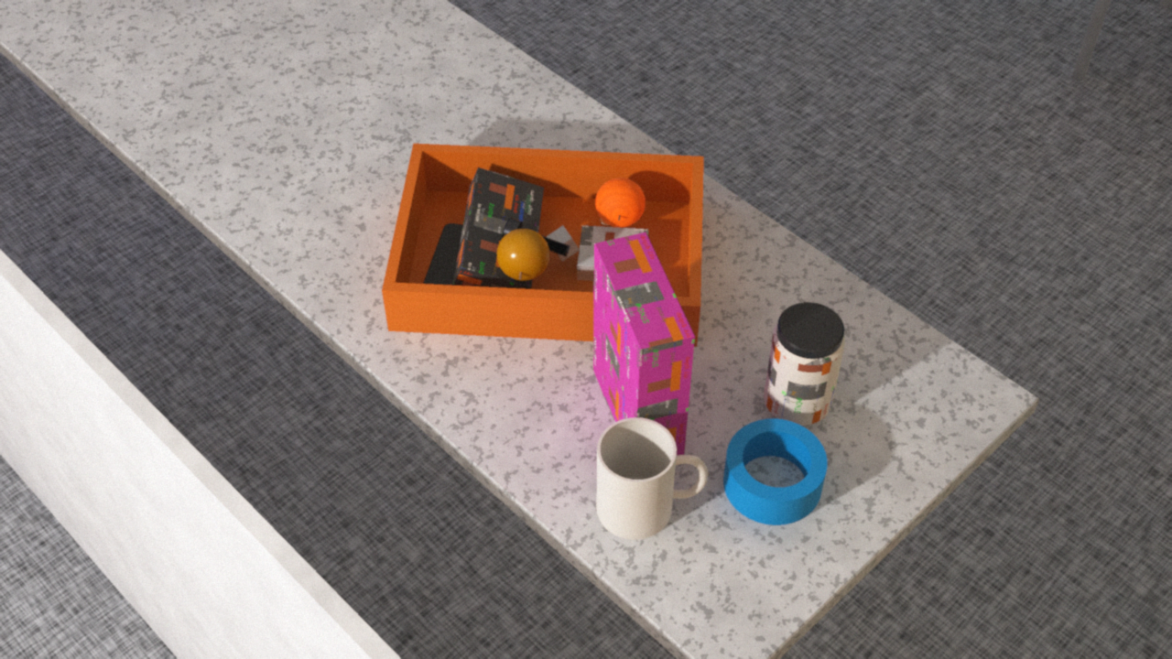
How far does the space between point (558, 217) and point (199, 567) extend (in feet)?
2.078

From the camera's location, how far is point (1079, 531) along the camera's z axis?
8.223 feet

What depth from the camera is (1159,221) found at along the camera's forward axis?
2.997 metres

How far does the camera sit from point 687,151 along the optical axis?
3136mm

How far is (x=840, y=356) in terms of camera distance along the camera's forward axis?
1601 mm

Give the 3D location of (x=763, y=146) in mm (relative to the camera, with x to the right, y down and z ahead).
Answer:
(388, -400, 3146)

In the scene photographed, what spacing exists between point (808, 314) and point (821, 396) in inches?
3.92

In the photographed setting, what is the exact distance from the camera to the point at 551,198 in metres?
1.919

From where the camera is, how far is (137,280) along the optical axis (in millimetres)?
2890

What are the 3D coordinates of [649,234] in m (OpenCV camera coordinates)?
(0.083, -0.124, 1.875)

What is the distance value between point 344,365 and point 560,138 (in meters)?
0.923

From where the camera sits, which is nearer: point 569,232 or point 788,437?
point 788,437

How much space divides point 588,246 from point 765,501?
1.437 ft

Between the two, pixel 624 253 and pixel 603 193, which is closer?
pixel 624 253

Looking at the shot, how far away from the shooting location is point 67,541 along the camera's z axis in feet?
8.180

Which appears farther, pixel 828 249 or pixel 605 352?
pixel 828 249

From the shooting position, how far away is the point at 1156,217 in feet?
9.860
